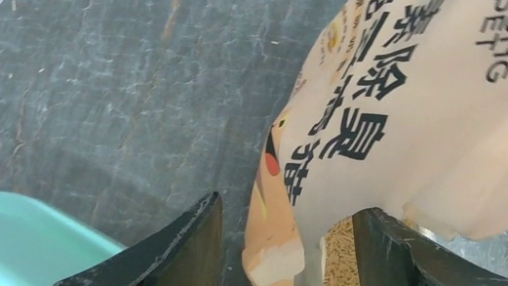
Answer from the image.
The camera sees the paper bag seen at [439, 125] at a depth of 5.0 inches.
Laterally, the paper bag lies away from the gripper tips by 1.8 inches right.
